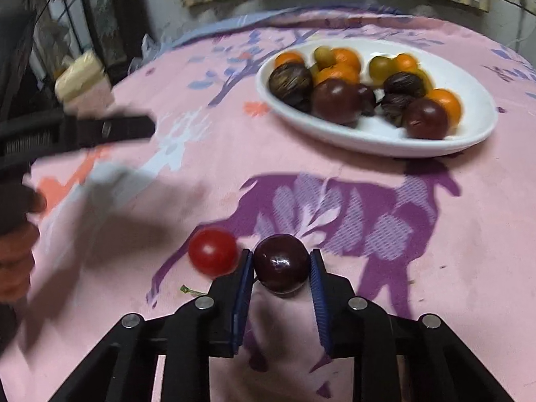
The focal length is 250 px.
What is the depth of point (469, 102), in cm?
20.3
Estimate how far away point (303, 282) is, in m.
0.118
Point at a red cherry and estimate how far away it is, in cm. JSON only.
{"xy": [212, 247], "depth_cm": 12.7}
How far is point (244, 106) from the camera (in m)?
0.257
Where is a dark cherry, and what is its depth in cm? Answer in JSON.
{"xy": [281, 260], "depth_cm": 11.3}
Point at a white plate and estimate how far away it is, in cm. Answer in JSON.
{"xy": [375, 137], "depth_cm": 14.5}
